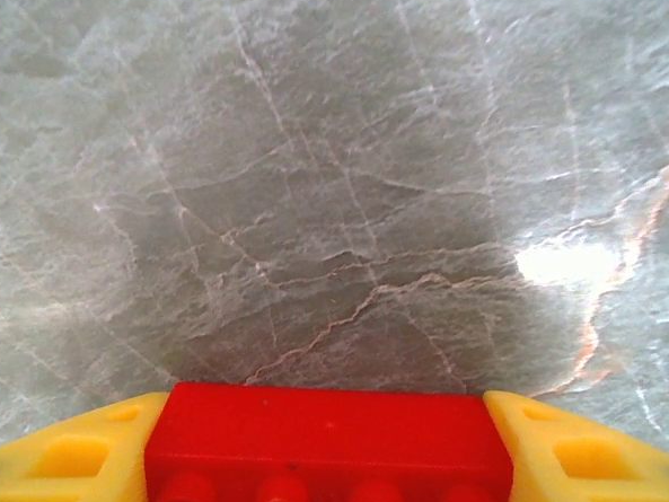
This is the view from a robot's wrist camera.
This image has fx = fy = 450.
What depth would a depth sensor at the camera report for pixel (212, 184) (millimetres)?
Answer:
75
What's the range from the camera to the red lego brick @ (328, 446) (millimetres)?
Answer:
76
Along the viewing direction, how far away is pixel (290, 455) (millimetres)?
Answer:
73
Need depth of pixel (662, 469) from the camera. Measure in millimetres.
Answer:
66
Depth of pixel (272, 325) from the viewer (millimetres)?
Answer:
86
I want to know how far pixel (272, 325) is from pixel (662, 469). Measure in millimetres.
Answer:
66
